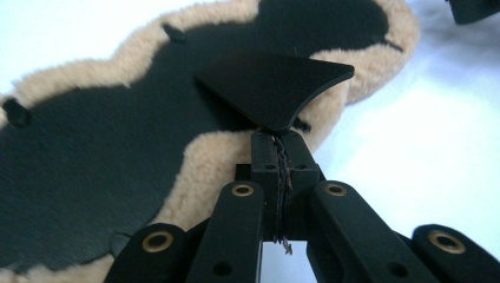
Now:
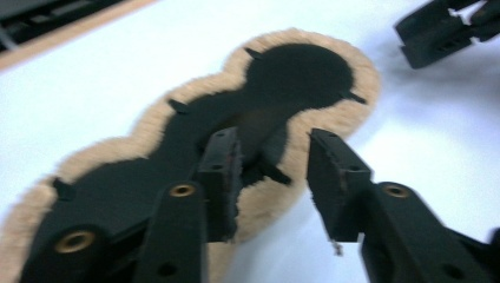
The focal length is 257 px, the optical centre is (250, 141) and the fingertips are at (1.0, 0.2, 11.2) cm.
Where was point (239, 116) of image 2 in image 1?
[248, 51]
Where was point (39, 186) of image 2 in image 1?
out of view
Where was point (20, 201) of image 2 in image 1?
out of view
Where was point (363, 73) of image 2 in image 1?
[400, 18]
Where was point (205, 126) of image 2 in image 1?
[205, 58]
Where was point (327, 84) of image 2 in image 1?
[356, 26]
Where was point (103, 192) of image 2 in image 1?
[70, 121]
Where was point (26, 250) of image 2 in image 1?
out of view
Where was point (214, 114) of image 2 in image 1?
[216, 46]
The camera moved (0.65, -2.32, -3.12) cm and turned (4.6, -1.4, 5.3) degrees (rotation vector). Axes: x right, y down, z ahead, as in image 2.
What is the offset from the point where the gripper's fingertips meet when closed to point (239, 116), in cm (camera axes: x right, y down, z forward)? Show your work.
Match in image 1: (248, 51)
Lens distortion: small
With the camera's turn undone = (248, 51) rotated by (-4.6, 1.4, -5.3) degrees = (247, 74)
Shift in y = 74 - 116 = -42 px
Pixels from centre = 74 - 141 = -67 px
Depth = (focal length * move down - pixels from centre * move ahead) / shift = (257 * (-2.32) - (-67) * (-3.12)) / (-42) = (-596.24 - 209.04) / (-42) = -805.28 / (-42) = 19.2 cm
Right of the camera = (x - centre x) * depth / focal length = (239 - 250) * 19.2 / 257 = -0.8 cm
Down from the camera = (y - centre y) * depth / focal length = (116 - 141) * 19.2 / 257 = -1.9 cm
Offset = (right, down, depth) - fingertips = (-0.8, -1.9, 19.2) - (1.0, 0.2, 11.2) = (-1.8, -2.1, 8.0) cm
Would closing now pinch that exact spot? no
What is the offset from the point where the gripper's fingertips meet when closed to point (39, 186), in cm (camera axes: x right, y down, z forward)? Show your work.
Match in image 1: out of view, so can't triangulate
Depth: about 15.8 cm
Right of the camera = (x - centre x) * depth / focal length = (39 - 250) * 15.8 / 257 = -13.0 cm
Down from the camera = (y - centre y) * depth / focal length = (186 - 141) * 15.8 / 257 = 2.8 cm
Offset = (right, down, depth) - fingertips = (-13.0, 2.8, 15.8) - (1.0, 0.2, 11.2) = (-14.0, 2.6, 4.6) cm
Would closing now pinch that exact spot? no
